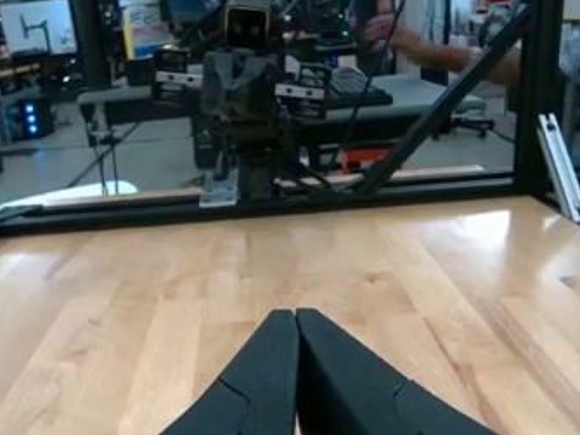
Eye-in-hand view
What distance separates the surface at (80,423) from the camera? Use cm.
36.8 centimetres
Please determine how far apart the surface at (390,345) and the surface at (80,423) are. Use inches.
9.4 inches
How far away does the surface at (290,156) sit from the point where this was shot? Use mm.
766 millimetres
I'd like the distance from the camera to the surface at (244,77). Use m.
0.557 metres
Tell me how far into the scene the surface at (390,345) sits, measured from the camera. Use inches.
17.5 inches
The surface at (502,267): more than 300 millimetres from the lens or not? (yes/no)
Yes
